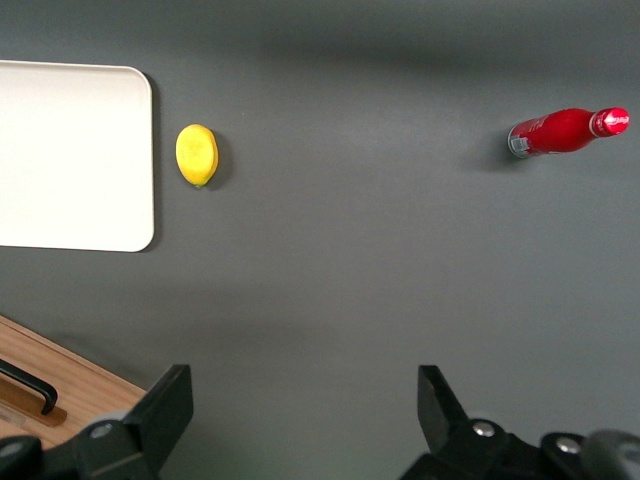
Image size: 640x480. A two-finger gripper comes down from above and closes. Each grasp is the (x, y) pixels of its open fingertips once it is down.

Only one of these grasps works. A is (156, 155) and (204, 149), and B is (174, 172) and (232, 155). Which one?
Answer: B

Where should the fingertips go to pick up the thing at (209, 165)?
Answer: [[173, 160], [228, 158]]

